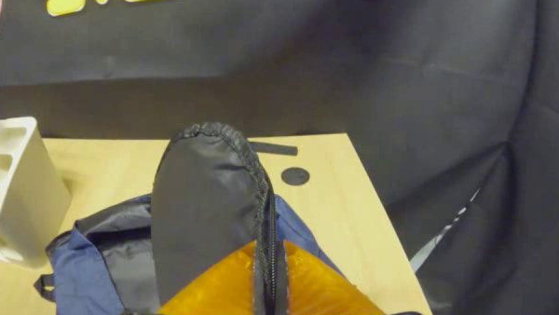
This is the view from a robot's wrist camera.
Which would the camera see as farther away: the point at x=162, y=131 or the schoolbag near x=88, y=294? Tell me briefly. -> My answer is the point at x=162, y=131.
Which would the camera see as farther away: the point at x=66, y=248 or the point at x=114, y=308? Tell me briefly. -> My answer is the point at x=66, y=248.
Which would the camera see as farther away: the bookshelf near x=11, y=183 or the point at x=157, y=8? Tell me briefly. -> My answer is the point at x=157, y=8.
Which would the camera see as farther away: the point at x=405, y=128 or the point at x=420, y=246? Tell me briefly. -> My answer is the point at x=420, y=246.
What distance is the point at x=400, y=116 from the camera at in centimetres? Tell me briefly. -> It's roughly 64.9 centimeters from the lens.
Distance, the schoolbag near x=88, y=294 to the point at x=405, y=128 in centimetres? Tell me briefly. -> Straight line: 71.8 centimeters.
